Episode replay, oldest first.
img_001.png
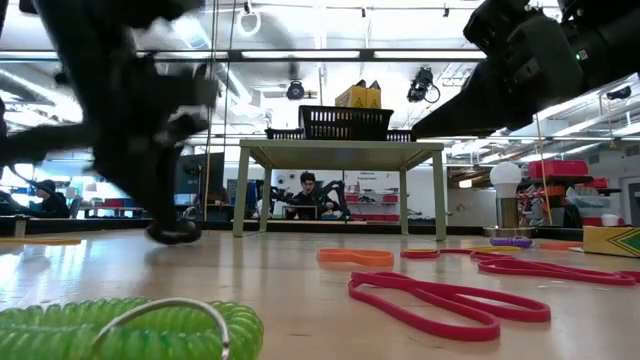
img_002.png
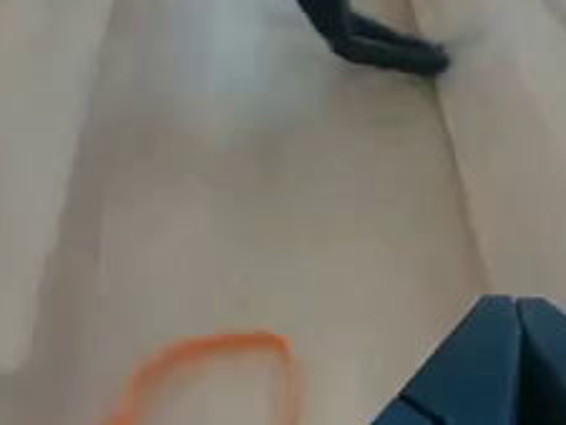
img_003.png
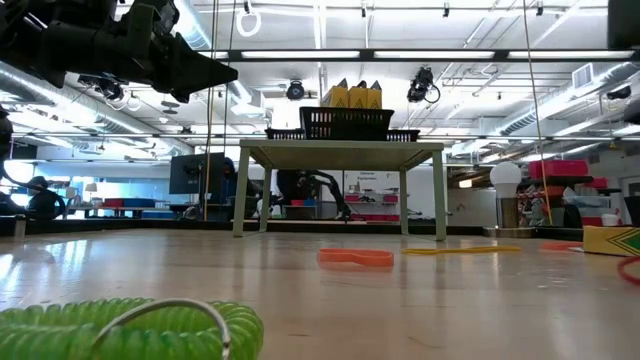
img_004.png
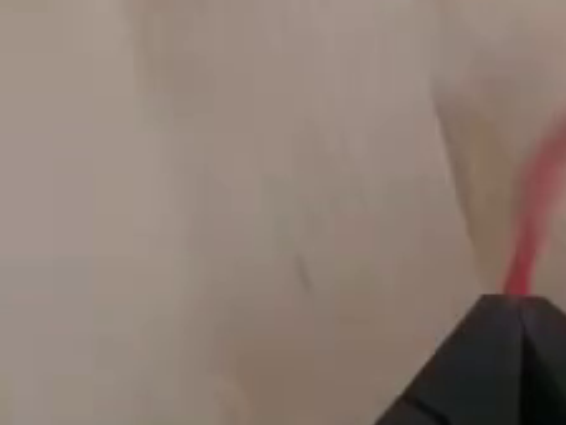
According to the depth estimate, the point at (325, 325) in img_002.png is 25 centimetres from the camera.
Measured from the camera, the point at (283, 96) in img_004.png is 14 centimetres away.
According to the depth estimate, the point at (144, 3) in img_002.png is 39 centimetres from the camera.
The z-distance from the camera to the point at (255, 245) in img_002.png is 28 centimetres.
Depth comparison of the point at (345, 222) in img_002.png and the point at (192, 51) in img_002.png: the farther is the point at (192, 51) in img_002.png.
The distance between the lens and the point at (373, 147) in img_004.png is 13 centimetres.
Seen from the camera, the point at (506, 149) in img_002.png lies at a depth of 31 centimetres.
